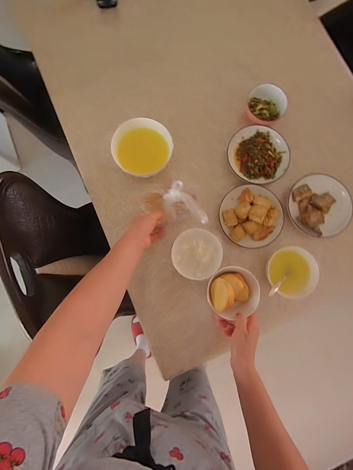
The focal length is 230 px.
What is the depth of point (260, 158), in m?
0.639
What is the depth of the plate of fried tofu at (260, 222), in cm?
61.5
